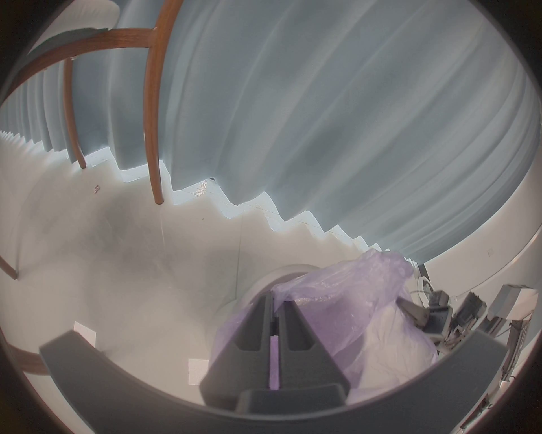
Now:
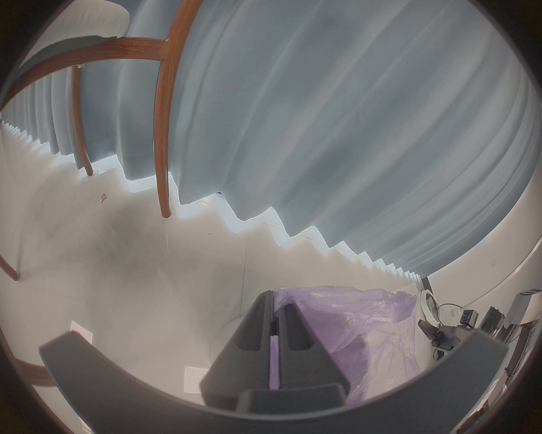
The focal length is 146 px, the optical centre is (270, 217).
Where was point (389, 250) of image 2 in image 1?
[385, 235]
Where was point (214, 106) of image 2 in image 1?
[202, 90]
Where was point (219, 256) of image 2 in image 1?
[213, 241]
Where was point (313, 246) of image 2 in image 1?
[308, 231]
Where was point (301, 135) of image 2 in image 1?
[290, 115]
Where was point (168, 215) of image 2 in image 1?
[161, 202]
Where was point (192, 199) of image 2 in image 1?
[184, 184]
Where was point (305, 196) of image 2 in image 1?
[297, 179]
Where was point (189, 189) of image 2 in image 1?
[181, 175]
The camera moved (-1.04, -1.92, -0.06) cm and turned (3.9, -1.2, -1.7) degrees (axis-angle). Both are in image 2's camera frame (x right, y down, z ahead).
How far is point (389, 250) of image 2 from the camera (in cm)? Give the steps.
In image 1: (385, 235)
Lens distortion: too large to triangulate
Depth by eye ~ 65.1 cm
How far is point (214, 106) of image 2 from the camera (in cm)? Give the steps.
In image 1: (202, 90)
Lens distortion: too large to triangulate
Depth by eye ~ 21.6 cm
